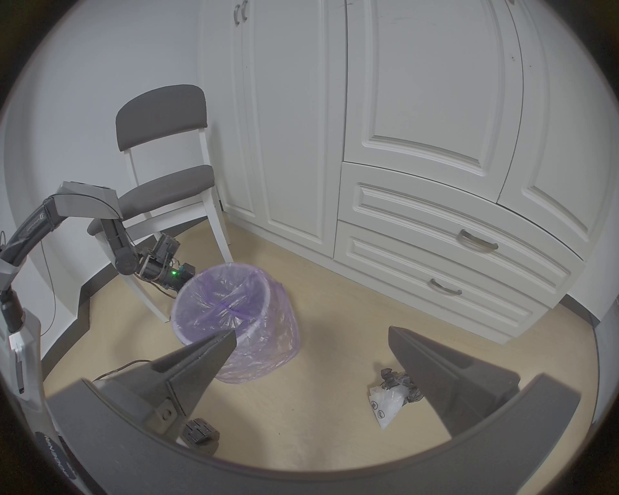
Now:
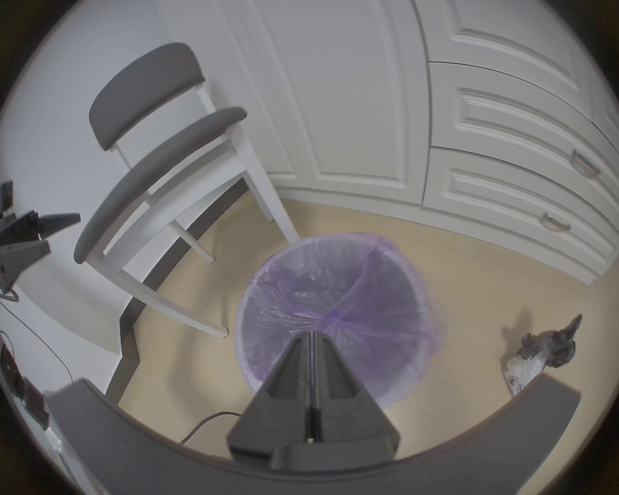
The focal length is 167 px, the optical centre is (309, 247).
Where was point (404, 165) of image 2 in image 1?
[321, 228]
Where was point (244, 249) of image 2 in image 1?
[201, 261]
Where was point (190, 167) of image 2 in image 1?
[176, 205]
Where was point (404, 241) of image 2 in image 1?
[316, 283]
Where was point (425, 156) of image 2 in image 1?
[334, 225]
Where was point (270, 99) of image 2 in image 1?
[247, 156]
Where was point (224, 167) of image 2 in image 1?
[194, 210]
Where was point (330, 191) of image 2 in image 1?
[275, 233]
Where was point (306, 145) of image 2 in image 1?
[263, 197]
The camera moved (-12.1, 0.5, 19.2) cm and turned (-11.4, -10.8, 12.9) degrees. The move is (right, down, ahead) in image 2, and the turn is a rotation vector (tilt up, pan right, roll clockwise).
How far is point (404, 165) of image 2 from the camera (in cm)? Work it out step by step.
Match in image 1: (321, 228)
Lens distortion: too large to triangulate
Depth by eye ~ 36.8 cm
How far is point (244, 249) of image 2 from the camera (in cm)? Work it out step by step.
Match in image 1: (201, 261)
Lens distortion: too large to triangulate
Depth by eye ~ 67.1 cm
